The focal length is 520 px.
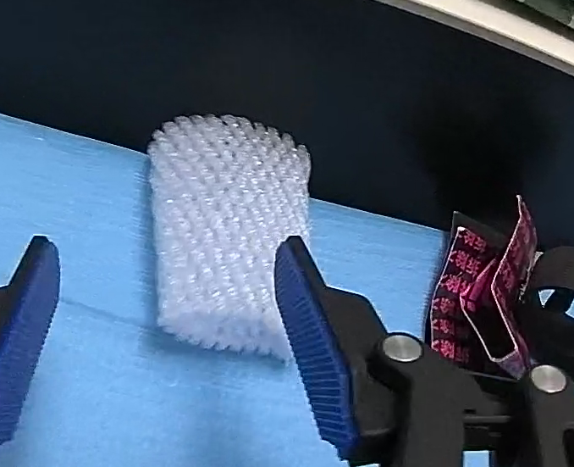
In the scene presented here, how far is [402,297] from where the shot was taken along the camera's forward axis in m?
0.215

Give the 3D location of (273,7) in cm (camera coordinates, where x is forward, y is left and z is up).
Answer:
(16.8, 0.3, 7.7)

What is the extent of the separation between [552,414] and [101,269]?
0.152 metres

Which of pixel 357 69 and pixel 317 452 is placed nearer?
pixel 317 452

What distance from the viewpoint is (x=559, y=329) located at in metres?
0.204

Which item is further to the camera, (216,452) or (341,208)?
(341,208)

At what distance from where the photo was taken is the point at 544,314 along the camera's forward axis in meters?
0.205

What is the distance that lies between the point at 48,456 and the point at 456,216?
7.45 inches

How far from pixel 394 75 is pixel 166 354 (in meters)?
0.128

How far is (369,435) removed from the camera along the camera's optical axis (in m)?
0.075

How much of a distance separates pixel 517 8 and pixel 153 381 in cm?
20.4

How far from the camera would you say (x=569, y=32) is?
0.663 ft

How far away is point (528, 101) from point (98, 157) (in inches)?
7.15

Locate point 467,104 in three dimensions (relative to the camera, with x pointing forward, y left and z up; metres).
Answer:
(0.195, -0.074, 0.047)

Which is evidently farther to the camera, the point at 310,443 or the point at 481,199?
the point at 481,199

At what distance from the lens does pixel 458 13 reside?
170mm

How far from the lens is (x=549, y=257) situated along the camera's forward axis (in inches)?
8.05

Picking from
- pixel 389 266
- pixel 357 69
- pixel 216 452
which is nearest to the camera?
pixel 216 452

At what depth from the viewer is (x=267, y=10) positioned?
169 millimetres

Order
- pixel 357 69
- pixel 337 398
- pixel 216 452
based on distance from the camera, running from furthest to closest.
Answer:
pixel 357 69, pixel 216 452, pixel 337 398

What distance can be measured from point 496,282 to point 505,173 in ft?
0.173

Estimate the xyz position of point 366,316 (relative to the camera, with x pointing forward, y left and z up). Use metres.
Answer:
(0.098, -0.015, -0.016)

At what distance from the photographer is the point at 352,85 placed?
0.191 meters
